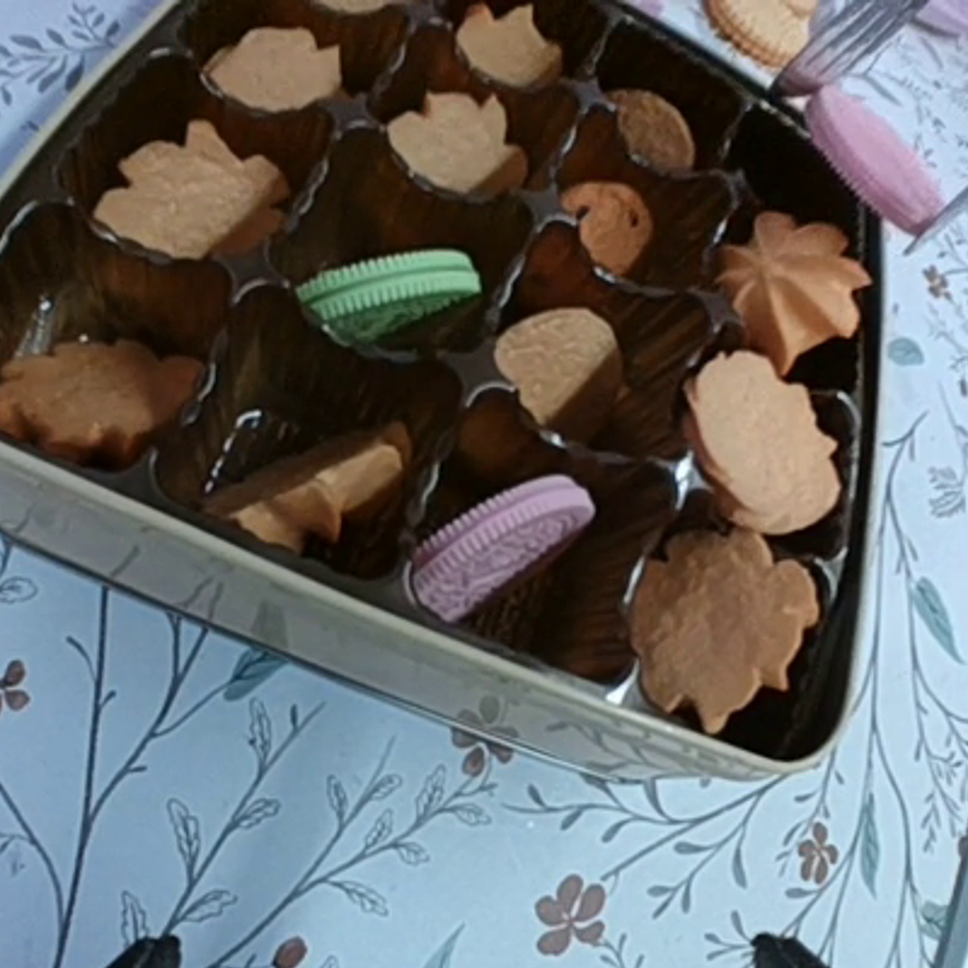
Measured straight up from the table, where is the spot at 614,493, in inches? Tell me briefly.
Its height is 1.8 in.
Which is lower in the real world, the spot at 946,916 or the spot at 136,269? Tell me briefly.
The spot at 946,916 is lower.
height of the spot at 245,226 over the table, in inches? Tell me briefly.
It's 1.3 in up.
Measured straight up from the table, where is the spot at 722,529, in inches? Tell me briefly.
Its height is 1.8 in.
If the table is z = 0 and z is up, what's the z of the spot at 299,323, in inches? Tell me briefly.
Its height is 1.8 in.
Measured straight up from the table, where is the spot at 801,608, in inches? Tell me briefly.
It's 2.4 in up.
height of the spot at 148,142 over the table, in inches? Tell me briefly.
It's 1.6 in up.
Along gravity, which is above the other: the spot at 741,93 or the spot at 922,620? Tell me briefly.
The spot at 741,93 is higher.
